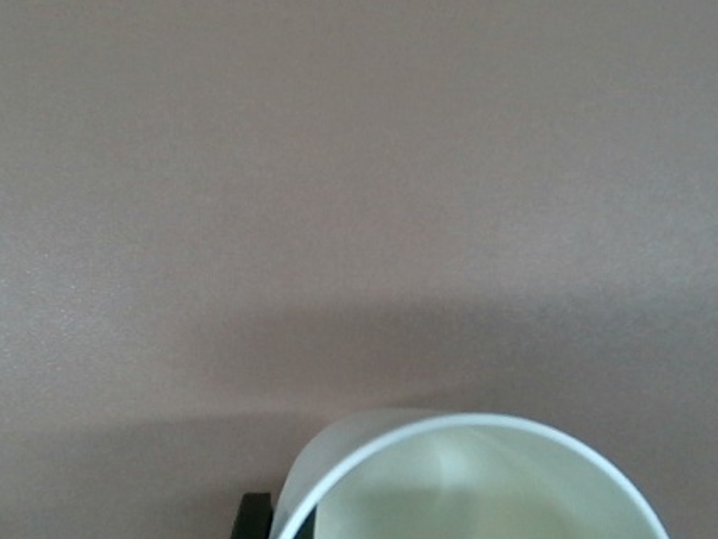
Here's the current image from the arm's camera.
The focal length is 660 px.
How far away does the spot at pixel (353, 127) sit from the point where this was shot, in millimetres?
235
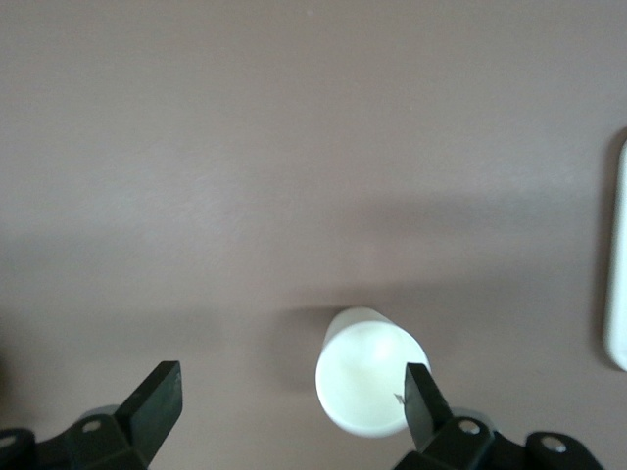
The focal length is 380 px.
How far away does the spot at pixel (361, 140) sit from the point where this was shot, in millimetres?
324
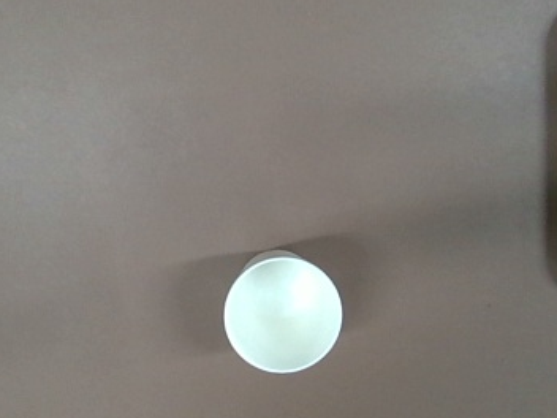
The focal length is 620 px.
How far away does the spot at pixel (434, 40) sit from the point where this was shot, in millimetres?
463
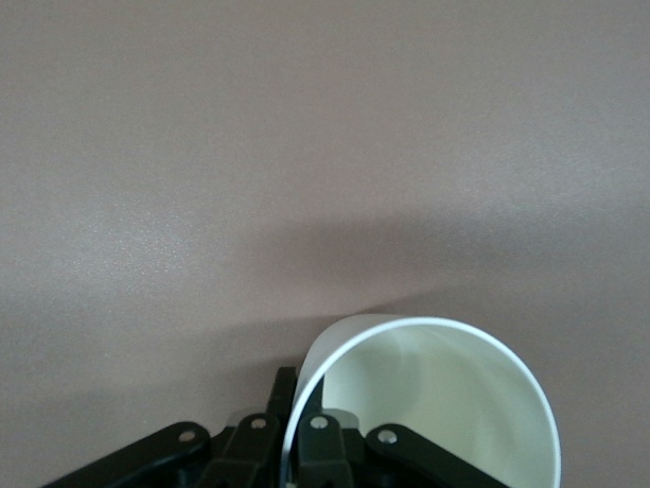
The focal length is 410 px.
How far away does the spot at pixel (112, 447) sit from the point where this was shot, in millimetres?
188
